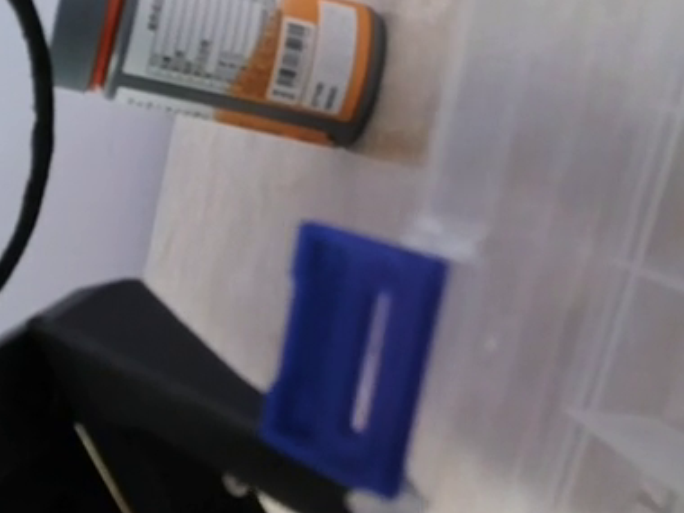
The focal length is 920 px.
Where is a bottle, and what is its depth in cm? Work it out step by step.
Pixel: (222, 40)
Edges: (57, 7), (382, 81)
Apparent size = √((382 - 57)² + (81 - 7)²) = 333 px
Real size ≈ 10.8 cm
Distance = focal length × real size / apparent size = 920 × 10.8 / 333 = 29.8 cm
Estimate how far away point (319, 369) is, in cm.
10.8
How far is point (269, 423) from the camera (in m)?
0.11
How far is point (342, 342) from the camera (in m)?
0.10
